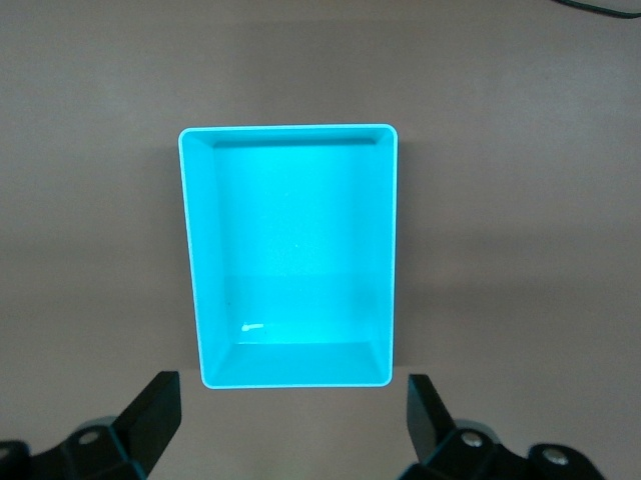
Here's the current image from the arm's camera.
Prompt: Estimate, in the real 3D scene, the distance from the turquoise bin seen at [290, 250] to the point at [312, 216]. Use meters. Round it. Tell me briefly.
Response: Just about 0.06 m.

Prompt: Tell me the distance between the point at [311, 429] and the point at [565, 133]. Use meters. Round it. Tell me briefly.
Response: 0.56 m or so.

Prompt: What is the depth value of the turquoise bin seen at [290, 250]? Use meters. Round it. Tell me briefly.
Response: Its depth is about 0.54 m.

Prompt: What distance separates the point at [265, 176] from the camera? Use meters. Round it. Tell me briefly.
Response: Estimated at 0.52 m.

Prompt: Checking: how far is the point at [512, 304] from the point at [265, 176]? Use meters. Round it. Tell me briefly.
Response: I'd say 0.39 m.

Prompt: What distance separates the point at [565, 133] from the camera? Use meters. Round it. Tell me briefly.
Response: Its depth is about 0.51 m.

